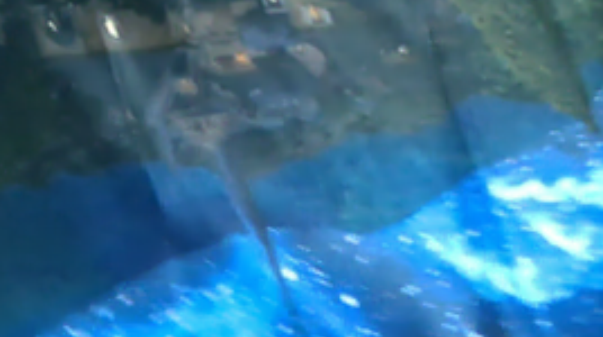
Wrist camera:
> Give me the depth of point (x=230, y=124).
40.8 cm.
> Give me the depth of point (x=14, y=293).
35.3 cm.
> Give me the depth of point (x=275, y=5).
43.8 cm.
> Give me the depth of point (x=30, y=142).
37.3 cm.
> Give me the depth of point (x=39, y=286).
35.7 cm.
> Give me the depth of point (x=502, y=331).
42.3 cm.
